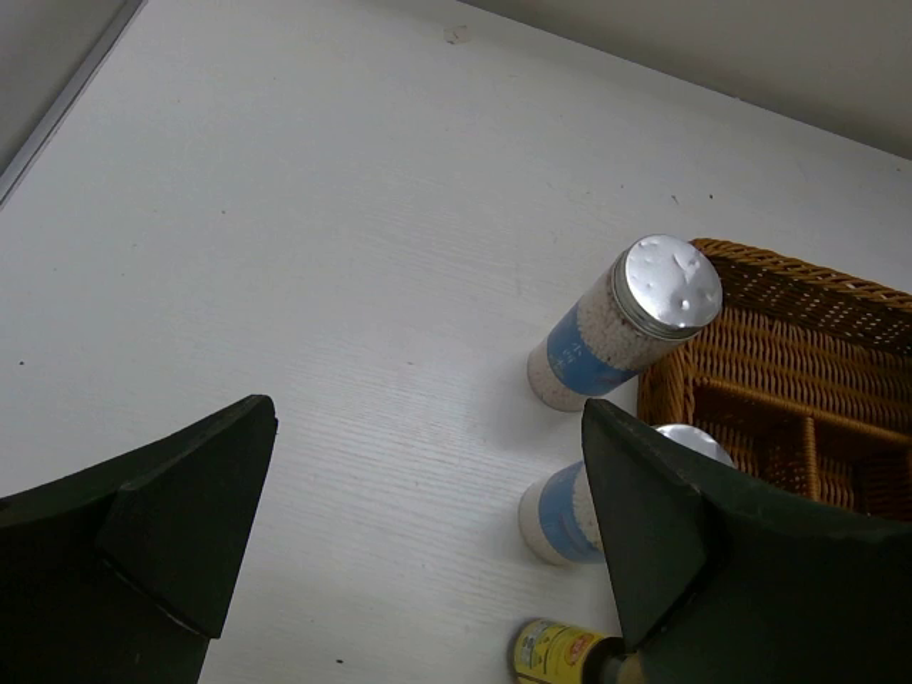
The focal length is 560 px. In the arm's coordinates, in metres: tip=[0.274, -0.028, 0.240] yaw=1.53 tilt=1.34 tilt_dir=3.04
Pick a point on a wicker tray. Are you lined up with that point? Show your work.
Wicker tray: pixel (795, 378)
Where the gripper would land if it went straight down: (351, 526)
Offset right in the picture ≈ 0.353 m
Offset up in the picture ≈ 0.126 m
Picture right, in the arm's axes = (cos(yaw), sin(yaw)) = (cos(1.53), sin(1.53)) = (0.041, 0.999)
Picture up, in the arm's axes = (-sin(yaw), cos(yaw)) = (-0.999, 0.041)
Move = offset right × picture right + offset up × picture up = 0.353 × (0.041, 0.999) + 0.126 × (-0.999, 0.041) = (-0.111, 0.358) m
New position = tip + move = (0.274, -0.028) + (-0.111, 0.358) = (0.163, 0.330) m
Length of the move = √((-0.111)² + 0.358²) = 0.375 m
Lined up (within 0.02 m)? 0.375 ≥ 0.02, so no
